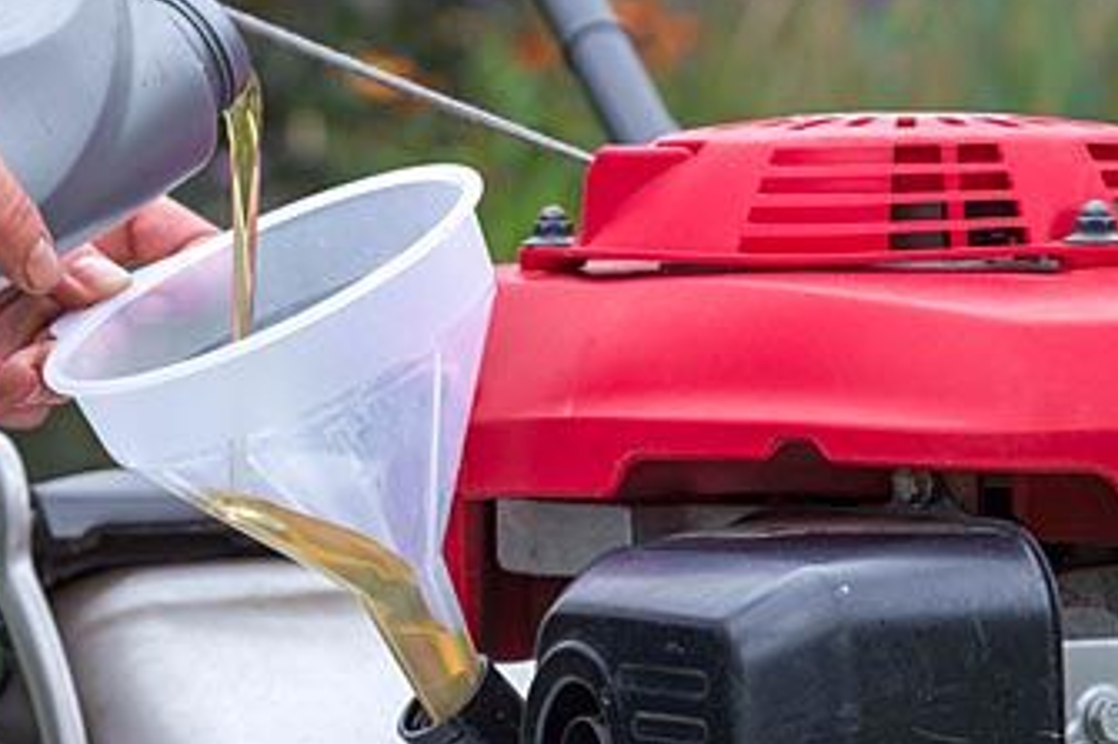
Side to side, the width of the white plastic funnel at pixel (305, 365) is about 11.5 cm.
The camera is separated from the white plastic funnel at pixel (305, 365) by 163.9 cm.
